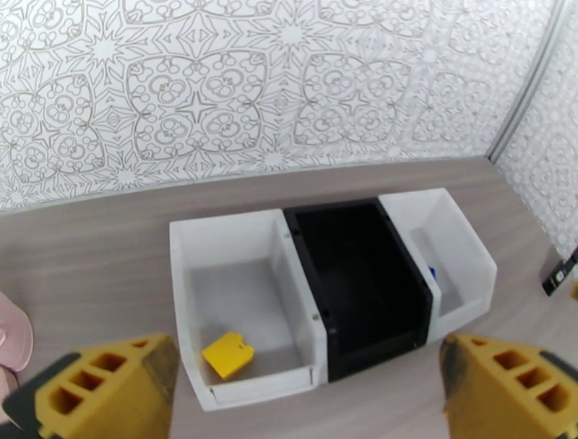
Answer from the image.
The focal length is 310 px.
Looking at this photo, what's the depth of the surface at (94, 307) in centimetres? 27.1 cm.
Tell me the distance from the viewpoint to the surface at (312, 284). (Unit: centimetres) 26.7 cm or so.
Roughly how far is the surface at (53, 227) from the surface at (312, 284) in the actual scene in centimetres? That's roughly 38.7 cm.
please estimate depth for the surface at (53, 227)
(Unit: centimetres) I'd estimate 32.1 cm.
Does the surface at (175, 145) or the surface at (118, 24) sit farther from the camera? I think the surface at (175, 145).
Tell me which of the surface at (124, 289) and the surface at (337, 57) is more distant from the lens. My answer is the surface at (337, 57).
